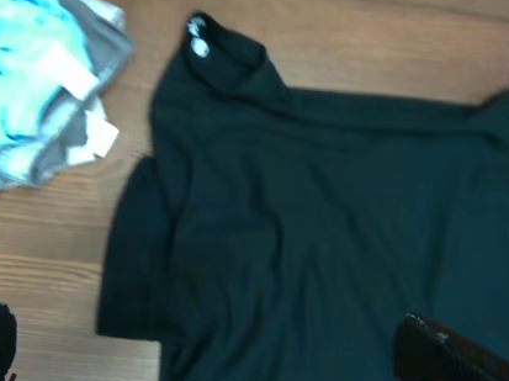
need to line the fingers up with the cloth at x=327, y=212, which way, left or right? right
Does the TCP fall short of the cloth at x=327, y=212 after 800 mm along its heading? no
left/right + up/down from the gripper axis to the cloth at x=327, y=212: right 145 mm and down 171 mm
